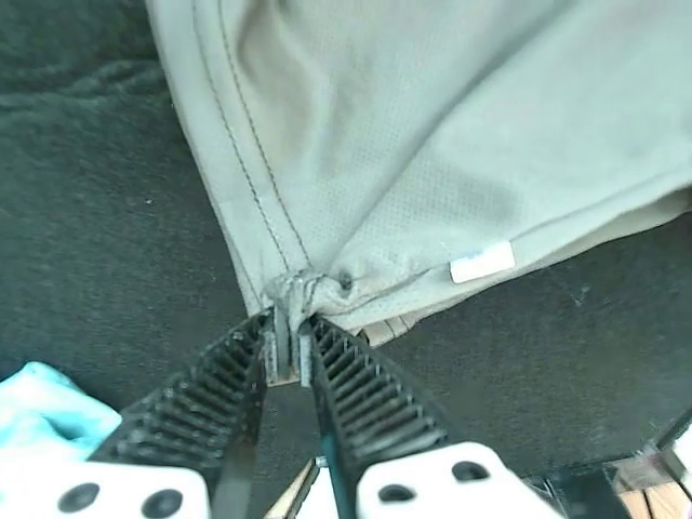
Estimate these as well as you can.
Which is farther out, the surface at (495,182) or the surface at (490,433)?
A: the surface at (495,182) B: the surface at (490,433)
B
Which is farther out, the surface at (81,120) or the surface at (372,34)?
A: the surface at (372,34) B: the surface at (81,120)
B
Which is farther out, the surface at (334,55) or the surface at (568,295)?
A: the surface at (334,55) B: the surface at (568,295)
B
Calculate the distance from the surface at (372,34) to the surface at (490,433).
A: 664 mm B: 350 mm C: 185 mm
C
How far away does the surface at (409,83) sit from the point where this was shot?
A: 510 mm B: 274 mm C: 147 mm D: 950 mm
C
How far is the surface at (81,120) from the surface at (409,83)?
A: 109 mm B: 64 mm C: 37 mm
A
